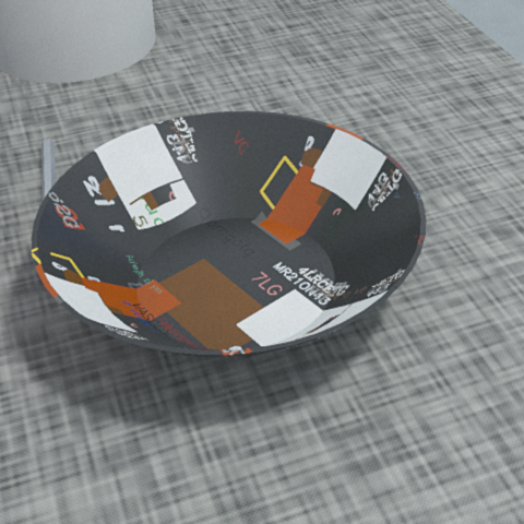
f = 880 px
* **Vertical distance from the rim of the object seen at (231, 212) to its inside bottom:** 2.9 cm
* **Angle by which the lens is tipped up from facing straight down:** 49°
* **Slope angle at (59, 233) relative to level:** 48°
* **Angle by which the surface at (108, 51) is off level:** 88°
